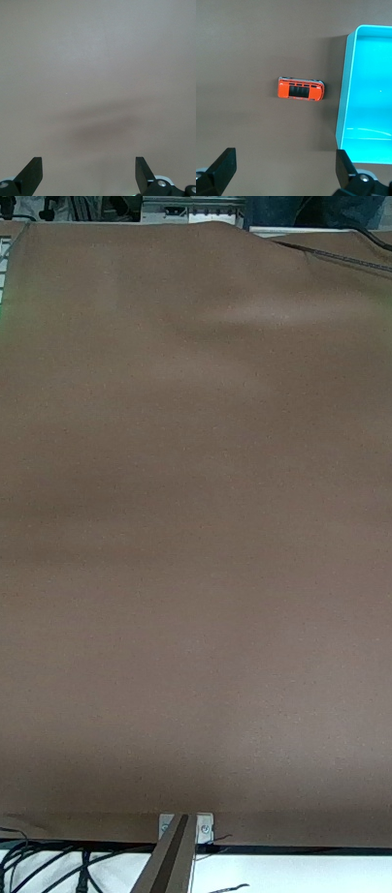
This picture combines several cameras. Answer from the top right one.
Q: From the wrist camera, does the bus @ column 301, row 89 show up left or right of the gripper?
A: right
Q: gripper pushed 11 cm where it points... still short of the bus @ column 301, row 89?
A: Yep.
